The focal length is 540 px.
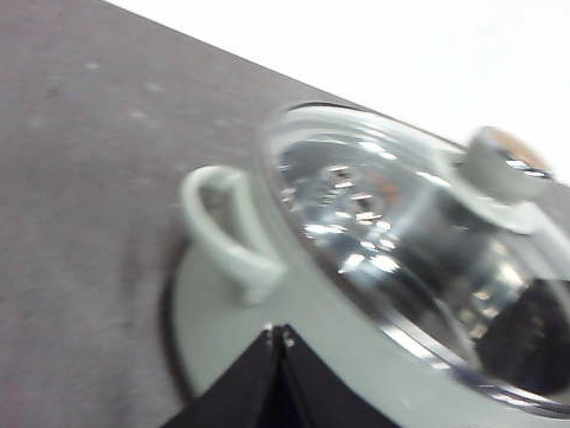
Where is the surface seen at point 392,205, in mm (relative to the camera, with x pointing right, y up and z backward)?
(80, 7, -403)

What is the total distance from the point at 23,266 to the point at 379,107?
0.657 metres

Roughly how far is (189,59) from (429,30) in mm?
351

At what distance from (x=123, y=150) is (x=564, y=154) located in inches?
33.28

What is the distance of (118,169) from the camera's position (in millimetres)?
446

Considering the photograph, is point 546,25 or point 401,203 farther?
point 546,25

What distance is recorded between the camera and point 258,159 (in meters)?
0.278

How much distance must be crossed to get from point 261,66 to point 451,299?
508mm

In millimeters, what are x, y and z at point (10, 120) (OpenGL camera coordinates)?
(-218, 75, -429)

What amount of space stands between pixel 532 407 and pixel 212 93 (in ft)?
1.682

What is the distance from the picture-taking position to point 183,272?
0.326 m

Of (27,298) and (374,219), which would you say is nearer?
(27,298)

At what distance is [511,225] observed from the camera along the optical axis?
269mm

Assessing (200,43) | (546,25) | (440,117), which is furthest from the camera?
(440,117)

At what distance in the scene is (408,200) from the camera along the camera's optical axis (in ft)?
1.299

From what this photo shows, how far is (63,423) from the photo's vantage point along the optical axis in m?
0.266

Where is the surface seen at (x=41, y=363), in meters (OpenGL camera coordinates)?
(-0.130, -0.080, -0.285)

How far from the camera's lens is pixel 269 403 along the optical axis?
0.335 feet

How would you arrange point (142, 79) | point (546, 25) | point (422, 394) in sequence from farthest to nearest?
point (546, 25) > point (142, 79) > point (422, 394)

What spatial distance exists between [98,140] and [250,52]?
0.367 m

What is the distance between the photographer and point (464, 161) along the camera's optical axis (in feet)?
0.959

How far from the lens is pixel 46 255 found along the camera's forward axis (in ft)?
1.120
